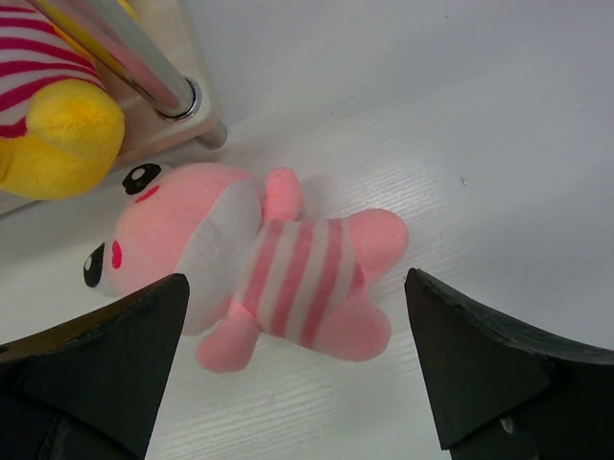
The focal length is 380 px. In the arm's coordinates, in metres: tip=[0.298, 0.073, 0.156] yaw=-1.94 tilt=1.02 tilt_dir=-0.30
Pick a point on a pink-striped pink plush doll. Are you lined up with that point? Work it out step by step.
Pink-striped pink plush doll: pixel (280, 275)
Where the gripper would land, going straight down: (313, 283)
Gap right in the picture ≈ -0.019 m
Gap up in the picture ≈ 0.004 m
Picture right, in the arm's axes = (cos(yaw), sin(yaw)) = (cos(-1.94), sin(-1.94)) = (-0.361, -0.933)
Picture up, in the arm's axes = (-sin(yaw), cos(yaw)) = (0.933, -0.361)
Move = gap right · picture right + gap up · picture up = -0.019 · (-0.361, -0.933) + 0.004 · (0.933, -0.361) = (0.011, 0.016) m
Target = tip + move = (0.298, 0.073) + (0.011, 0.016) = (0.309, 0.089) m
Distance to move = √(0.011² + 0.016²) = 0.019 m
Lined up (within 0.02 m)? 0.019 < 0.02, so yes
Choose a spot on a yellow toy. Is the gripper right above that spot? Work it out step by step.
Yellow toy: pixel (60, 122)
Where the gripper would land, going straight down: (313, 283)
Gap right in the picture ≈ -0.098 m
Gap up in the picture ≈ 0.067 m
Picture right, in the arm's axes = (cos(yaw), sin(yaw)) = (cos(-1.94), sin(-1.94)) = (-0.361, -0.933)
Picture up, in the arm's axes = (-sin(yaw), cos(yaw)) = (0.933, -0.361)
Move = gap right · picture right + gap up · picture up = -0.098 · (-0.361, -0.933) + 0.067 · (0.933, -0.361) = (0.098, 0.067) m
Target = tip + move = (0.298, 0.073) + (0.098, 0.067) = (0.396, 0.140) m
Distance to move = √(0.098² + 0.067²) = 0.119 m
Lined up (within 0.02 m)? 0.119 ≥ 0.02, so no
